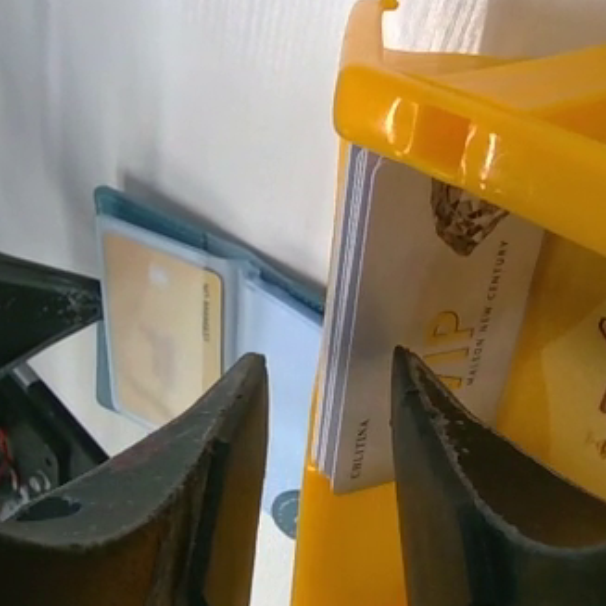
Input: Measured only along the gripper's pointing direction, how far away from the fingertips is the yellowish card at <165, 301>? In m, please.
Output: 0.066 m
Input: how far left or right do the fingers have to go to be in line with the yellowish card at <165, 301>
In m, please.
Output: 0.056 m to the left
